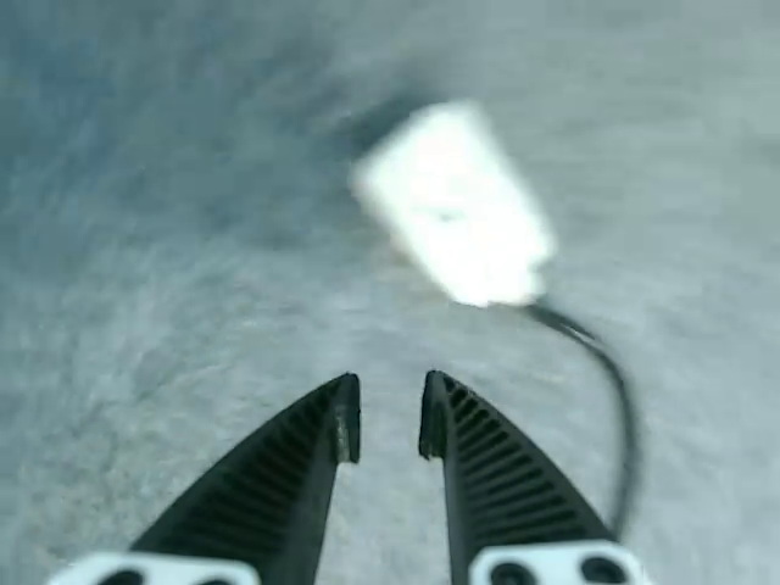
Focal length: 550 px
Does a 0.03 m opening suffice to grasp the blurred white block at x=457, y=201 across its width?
No.
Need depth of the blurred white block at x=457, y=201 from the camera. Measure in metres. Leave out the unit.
0.163
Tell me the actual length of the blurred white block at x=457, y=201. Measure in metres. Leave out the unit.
0.067
